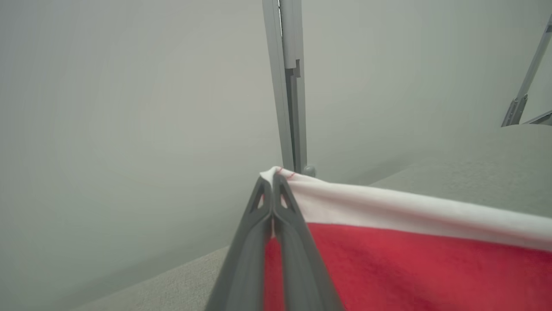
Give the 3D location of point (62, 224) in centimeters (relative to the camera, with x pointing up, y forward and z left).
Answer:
(-10.6, 36.5, 39.0)

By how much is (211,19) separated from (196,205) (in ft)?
1.159

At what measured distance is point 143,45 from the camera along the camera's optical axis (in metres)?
0.305

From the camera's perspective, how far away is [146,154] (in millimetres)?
374

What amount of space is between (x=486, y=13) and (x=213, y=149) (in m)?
0.812

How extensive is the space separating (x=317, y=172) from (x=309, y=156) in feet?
0.198

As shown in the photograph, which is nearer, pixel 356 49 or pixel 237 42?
pixel 237 42

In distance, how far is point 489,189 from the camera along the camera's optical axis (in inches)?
9.82

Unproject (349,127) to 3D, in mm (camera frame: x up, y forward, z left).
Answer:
(98, 543, -189)

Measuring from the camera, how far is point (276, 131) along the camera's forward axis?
0.462 m

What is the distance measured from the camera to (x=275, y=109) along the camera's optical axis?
439 millimetres

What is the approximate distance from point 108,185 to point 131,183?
0.121 ft

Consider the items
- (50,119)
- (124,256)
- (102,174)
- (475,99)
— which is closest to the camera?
(50,119)

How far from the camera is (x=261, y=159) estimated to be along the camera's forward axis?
477 mm

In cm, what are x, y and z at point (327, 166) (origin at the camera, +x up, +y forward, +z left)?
(-0.2, 57.8, -13.8)

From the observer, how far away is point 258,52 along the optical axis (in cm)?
37.6

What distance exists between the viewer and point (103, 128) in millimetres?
330

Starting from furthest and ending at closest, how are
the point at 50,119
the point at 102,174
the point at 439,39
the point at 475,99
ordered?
1. the point at 475,99
2. the point at 439,39
3. the point at 102,174
4. the point at 50,119

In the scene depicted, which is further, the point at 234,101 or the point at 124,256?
the point at 124,256

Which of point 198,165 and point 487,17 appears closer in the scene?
point 198,165

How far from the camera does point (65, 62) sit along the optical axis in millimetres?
277

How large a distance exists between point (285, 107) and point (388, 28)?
29.2 centimetres

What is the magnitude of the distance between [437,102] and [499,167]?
16.75 inches
